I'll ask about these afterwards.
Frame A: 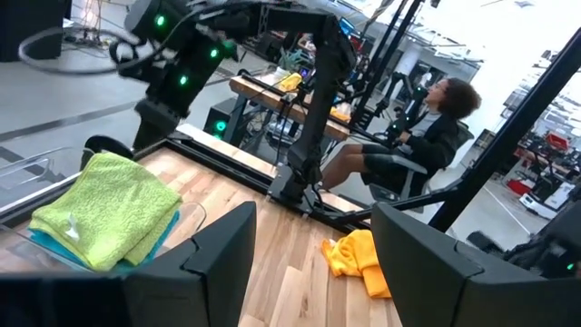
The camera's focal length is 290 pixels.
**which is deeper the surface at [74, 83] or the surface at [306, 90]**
Comparing the surface at [306, 90] and the surface at [74, 83], the more distant object is the surface at [74, 83].

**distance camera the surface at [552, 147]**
The camera sees the surface at [552, 147] at a depth of 473 cm.

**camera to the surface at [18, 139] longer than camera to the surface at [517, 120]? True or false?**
True

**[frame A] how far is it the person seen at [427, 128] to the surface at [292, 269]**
The surface at [292, 269] lies at a distance from the person seen at [427, 128] of about 164 cm.

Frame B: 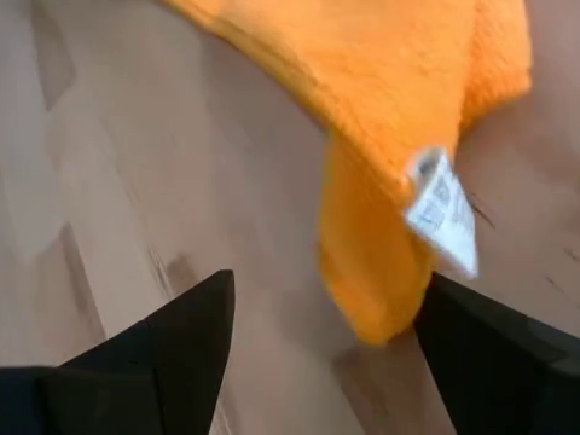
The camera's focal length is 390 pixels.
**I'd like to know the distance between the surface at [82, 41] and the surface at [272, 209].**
Going straight from the surface at [82, 41] to the surface at [272, 209] covers 15 cm.

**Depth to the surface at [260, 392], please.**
In this image, the depth of the surface at [260, 392] is roughly 12 cm.

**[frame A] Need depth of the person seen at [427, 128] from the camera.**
Judging by eye, the person seen at [427, 128] is 191 cm from the camera.

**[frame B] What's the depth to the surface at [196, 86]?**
The distance from the camera to the surface at [196, 86] is 16 cm.

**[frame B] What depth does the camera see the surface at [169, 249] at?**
The distance between the lens and the surface at [169, 249] is 15 cm.

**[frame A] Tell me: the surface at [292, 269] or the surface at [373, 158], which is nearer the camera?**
For the surface at [292, 269] versus the surface at [373, 158], closer to the camera is the surface at [292, 269].

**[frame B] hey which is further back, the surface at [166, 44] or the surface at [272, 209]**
Of the surface at [166, 44] and the surface at [272, 209], the one sitting further away is the surface at [166, 44].

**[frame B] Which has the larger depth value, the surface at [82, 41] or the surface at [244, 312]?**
As for the surface at [82, 41] and the surface at [244, 312], the farther away is the surface at [82, 41].

